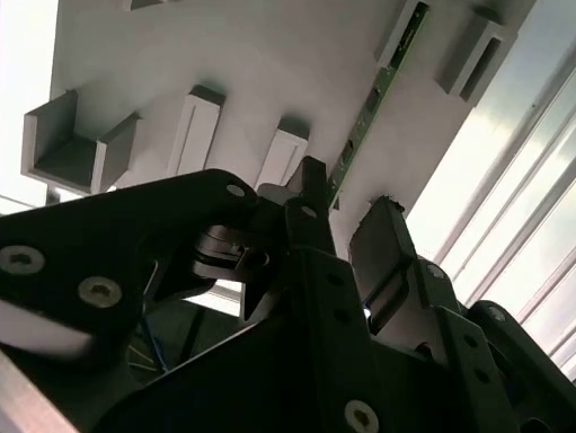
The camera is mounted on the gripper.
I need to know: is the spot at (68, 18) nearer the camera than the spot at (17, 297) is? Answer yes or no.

No

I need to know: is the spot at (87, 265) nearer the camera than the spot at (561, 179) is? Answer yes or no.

Yes

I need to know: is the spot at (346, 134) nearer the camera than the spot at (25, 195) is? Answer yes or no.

Yes

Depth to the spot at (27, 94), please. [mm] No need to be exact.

252

